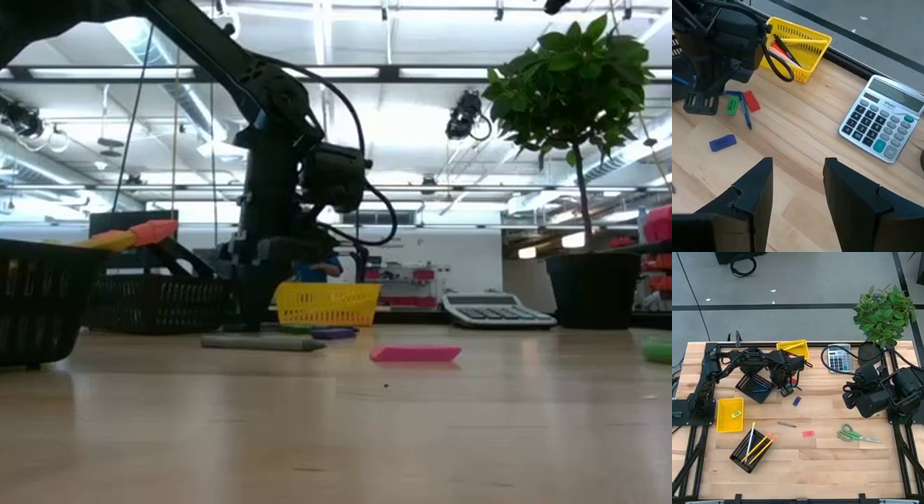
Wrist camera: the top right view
Is 70 centimetres more than the distance from the fingertips to the grey calculator seen at (x=885, y=117)? Return a boolean. -> True
